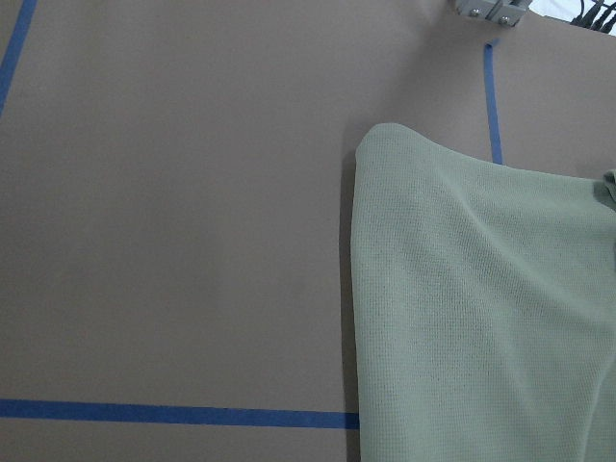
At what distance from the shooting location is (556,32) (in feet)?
1.547

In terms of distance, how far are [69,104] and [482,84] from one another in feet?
1.165

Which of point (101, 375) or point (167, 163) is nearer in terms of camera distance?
point (101, 375)

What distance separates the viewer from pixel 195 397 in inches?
11.05

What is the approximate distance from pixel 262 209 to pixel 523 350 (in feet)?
0.738

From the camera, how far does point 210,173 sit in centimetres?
33.1

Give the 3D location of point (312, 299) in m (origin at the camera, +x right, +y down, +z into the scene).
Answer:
(0.003, 0.047, 0.318)

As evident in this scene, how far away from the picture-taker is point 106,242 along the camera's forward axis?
299 mm

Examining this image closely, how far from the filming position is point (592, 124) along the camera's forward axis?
0.440 metres

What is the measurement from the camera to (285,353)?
30.2 cm

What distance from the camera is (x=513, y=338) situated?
1.122ft

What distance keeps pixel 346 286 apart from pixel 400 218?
0.236ft

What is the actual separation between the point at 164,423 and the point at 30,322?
0.103 meters

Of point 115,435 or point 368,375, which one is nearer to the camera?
point 115,435

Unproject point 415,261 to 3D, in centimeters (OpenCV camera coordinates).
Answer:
(8.2, 2.1, 34.4)

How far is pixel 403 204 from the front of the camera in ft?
1.165

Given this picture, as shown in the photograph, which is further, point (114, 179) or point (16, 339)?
point (114, 179)

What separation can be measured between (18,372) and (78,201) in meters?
0.113

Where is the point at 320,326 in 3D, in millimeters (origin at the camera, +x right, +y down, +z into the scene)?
(9, 65, 313)

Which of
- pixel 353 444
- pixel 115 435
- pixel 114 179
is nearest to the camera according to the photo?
pixel 115 435

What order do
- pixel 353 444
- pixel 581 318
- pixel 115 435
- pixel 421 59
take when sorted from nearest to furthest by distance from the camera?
pixel 115 435 → pixel 353 444 → pixel 581 318 → pixel 421 59

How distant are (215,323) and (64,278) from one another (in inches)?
3.93

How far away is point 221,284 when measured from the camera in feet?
1.008
